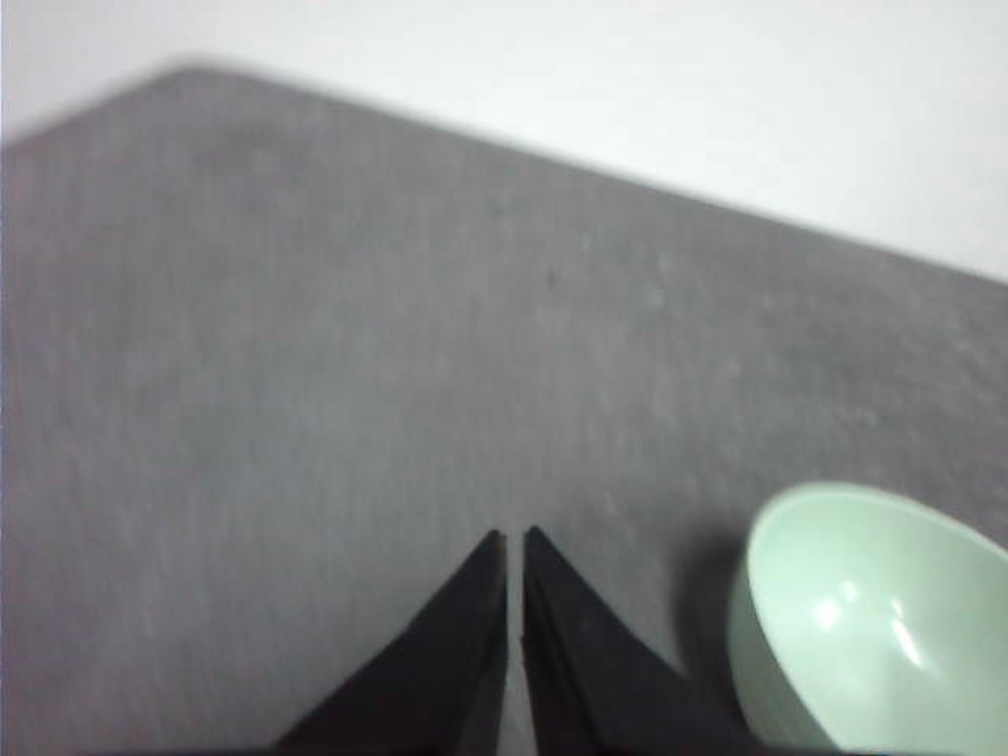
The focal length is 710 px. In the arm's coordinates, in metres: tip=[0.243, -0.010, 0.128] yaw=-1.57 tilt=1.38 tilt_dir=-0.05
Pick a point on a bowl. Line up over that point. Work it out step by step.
Bowl: at (870, 613)
Where the gripper would land: below the image
Offset right in the image ≈ 0.167 m
Offset up in the image ≈ 0.099 m
Image right, in the arm's axes = (cos(yaw), sin(yaw)) = (cos(-1.57), sin(-1.57)) = (0.001, -1.000)
Image up, in the arm's axes = (-sin(yaw), cos(yaw)) = (1.000, 0.001)
Move = offset right × image right + offset up × image up = 0.167 × (0.001, -1.000) + 0.099 × (1.000, 0.001) = (0.099, -0.167) m
New position = tip + move = (0.243, -0.010) + (0.099, -0.167) = (0.342, -0.177) m
Distance to move = √(0.099² + (-0.167)²) = 0.194 m
Lined up to begin with (within 0.02 m)? 0.194 ≥ 0.02, so no
